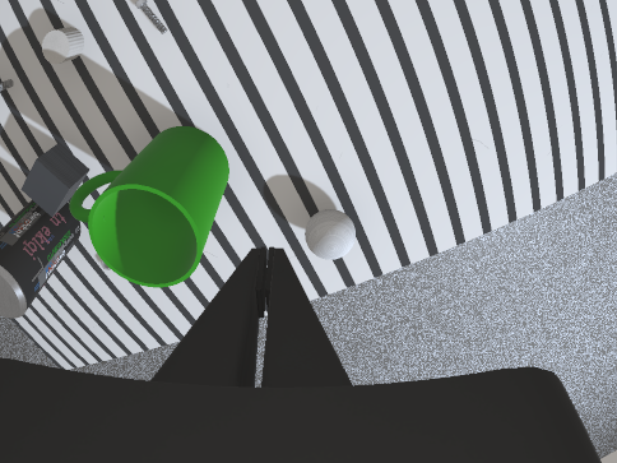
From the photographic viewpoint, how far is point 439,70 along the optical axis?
0.936 feet

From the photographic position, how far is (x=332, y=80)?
290mm

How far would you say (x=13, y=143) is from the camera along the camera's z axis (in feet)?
0.991

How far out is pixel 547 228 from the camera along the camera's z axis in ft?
3.871

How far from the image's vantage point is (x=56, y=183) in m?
0.284

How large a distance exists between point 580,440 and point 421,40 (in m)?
0.294

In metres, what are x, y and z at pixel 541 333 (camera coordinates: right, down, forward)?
(1.035, 0.466, 1.482)

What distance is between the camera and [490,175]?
0.337m

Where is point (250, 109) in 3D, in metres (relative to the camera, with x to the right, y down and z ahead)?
(-0.047, -0.099, 0.300)

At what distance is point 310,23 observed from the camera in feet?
0.868

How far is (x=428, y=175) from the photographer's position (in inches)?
13.23

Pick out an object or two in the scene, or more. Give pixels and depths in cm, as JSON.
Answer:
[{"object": "mug", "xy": [148, 220], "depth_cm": 30.2}, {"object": "can", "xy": [22, 258], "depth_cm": 25.9}, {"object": "ball", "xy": [330, 234], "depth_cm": 31.8}, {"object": "bolt", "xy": [151, 14], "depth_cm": 24.8}, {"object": "cube", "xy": [54, 179], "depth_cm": 28.2}, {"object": "cap", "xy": [63, 45], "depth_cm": 23.7}]
